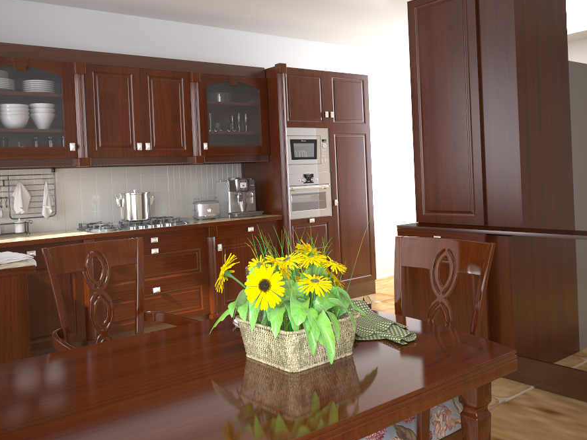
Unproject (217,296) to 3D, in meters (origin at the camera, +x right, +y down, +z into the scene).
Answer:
(-0.56, 0.57, 4.43)

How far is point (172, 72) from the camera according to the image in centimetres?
426

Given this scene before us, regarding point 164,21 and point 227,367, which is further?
point 164,21

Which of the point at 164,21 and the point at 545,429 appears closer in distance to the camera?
the point at 545,429

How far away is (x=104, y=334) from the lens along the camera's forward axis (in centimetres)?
199

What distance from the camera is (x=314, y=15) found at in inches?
186

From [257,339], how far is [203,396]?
0.22 meters

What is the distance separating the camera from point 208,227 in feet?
14.2

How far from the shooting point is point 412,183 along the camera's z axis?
658 cm

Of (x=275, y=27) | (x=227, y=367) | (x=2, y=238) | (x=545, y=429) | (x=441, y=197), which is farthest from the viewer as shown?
(x=275, y=27)

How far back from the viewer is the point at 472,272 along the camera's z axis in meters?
1.55

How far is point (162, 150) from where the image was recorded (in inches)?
167

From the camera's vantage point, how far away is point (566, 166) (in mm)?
3405

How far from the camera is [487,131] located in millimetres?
3248

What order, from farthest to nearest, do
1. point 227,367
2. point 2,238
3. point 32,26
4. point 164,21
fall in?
point 164,21 → point 32,26 → point 2,238 → point 227,367

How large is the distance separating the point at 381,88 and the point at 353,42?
2.24ft

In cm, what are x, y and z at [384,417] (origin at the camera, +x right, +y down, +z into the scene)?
(15, 33, 99)

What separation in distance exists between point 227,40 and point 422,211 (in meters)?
2.49

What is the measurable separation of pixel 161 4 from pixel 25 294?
104 inches

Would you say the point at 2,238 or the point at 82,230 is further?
the point at 82,230

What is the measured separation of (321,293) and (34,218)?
3565 millimetres

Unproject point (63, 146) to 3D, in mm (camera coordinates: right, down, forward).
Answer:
(-1500, -477, 3822)

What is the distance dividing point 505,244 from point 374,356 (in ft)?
6.88
